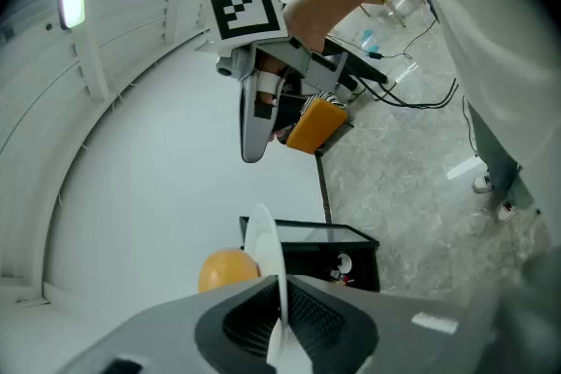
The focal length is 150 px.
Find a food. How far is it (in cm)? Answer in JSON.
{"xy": [226, 270], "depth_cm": 12.2}
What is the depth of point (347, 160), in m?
1.431
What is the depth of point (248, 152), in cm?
16.7
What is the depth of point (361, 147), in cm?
126.6
